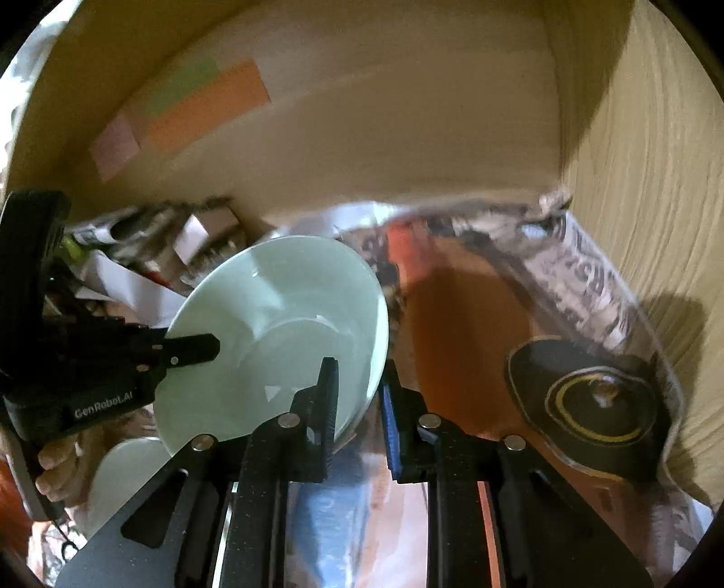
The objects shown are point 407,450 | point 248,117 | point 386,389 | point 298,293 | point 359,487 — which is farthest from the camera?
point 248,117

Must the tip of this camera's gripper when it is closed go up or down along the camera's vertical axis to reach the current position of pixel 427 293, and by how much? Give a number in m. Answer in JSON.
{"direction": "up", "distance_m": 0.042}

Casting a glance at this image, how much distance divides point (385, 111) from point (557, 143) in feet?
0.649

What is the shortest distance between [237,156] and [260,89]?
3.74 inches

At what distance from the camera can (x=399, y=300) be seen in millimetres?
255

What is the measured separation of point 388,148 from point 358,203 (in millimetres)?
80

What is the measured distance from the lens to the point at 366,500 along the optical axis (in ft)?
0.446

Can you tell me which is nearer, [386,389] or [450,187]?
[386,389]

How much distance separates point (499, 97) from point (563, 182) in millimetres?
119

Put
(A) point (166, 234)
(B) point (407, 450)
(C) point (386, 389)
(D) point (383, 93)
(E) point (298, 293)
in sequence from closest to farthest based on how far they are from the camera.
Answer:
(B) point (407, 450) < (C) point (386, 389) < (E) point (298, 293) < (D) point (383, 93) < (A) point (166, 234)

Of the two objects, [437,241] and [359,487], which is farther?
[437,241]

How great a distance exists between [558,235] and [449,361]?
21.8cm

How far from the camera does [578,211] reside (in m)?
0.215

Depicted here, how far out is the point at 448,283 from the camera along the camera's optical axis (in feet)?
0.830

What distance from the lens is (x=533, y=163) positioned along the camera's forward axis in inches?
9.53

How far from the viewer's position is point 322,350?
0.172 metres

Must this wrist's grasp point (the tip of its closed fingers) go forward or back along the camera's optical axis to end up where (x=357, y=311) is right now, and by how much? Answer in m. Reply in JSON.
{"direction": "forward", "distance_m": 0.025}

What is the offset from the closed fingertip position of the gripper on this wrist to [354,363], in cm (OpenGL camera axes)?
(-0.1, 0.0, -2.7)

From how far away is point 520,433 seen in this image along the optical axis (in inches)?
5.40

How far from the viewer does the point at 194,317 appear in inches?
6.64

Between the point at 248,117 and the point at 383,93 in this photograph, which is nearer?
the point at 383,93

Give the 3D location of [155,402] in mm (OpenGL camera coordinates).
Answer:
(-119, -62, -128)

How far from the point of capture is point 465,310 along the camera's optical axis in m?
0.224

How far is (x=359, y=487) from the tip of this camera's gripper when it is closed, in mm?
81

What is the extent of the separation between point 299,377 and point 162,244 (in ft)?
0.981

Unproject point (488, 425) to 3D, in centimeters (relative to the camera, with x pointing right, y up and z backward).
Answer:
(8.5, -8.0, -15.0)

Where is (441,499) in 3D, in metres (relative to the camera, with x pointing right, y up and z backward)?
(0.020, -0.046, -0.049)
